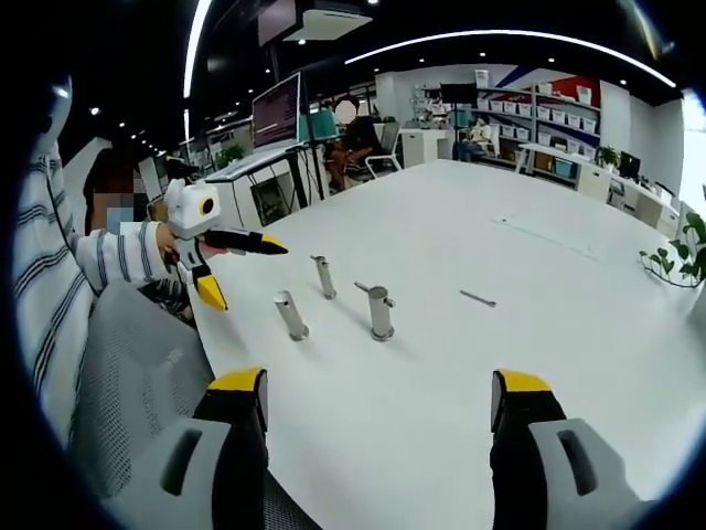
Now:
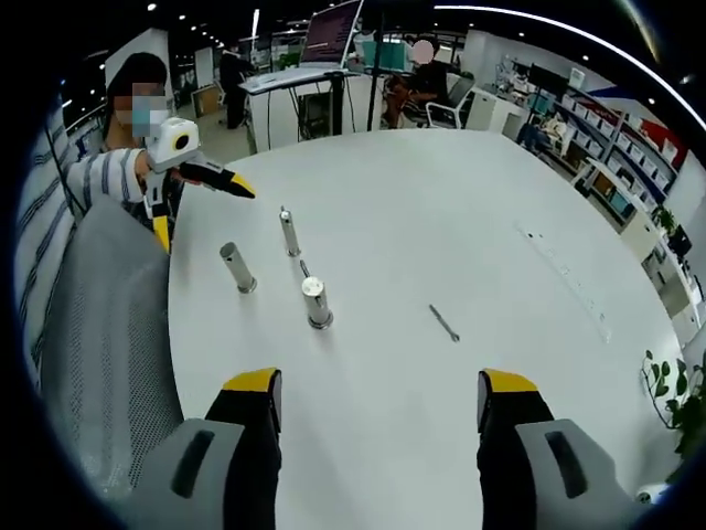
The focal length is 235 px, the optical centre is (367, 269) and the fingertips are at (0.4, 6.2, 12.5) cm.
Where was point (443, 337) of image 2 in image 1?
[483, 308]
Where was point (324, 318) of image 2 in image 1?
[388, 330]
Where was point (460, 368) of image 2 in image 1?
[508, 323]
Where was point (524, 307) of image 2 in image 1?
[528, 267]
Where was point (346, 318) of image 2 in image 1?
[405, 323]
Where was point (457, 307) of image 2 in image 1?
[481, 283]
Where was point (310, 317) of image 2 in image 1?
[375, 333]
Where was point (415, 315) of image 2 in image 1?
[454, 301]
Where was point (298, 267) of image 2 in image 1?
[343, 303]
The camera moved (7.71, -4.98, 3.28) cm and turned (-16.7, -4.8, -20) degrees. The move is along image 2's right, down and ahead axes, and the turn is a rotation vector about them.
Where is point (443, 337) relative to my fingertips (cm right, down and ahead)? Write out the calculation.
Match in image 1: (483, 308)
Lens distortion: too large to triangulate
Depth ~ 23.5 cm
Right of the camera ~ 8.0 cm
Down from the camera ~ 7.3 cm
From the fingertips = (right, down, depth) - fingertips = (8.0, 7.3, 23.5) - (0.4, 6.2, 12.5) = (7.6, 1.1, 11.0) cm
Between the fingers? no
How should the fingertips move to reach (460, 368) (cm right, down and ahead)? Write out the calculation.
Match in image 1: (508, 323)
Lens distortion: too large to triangulate
Depth ~ 21.5 cm
Right of the camera ~ 9.6 cm
Down from the camera ~ 10.2 cm
From the fingertips = (right, down, depth) - fingertips = (9.6, 10.2, 21.5) - (0.4, 6.2, 12.5) = (9.2, 4.0, 9.0) cm
Between the fingers? no
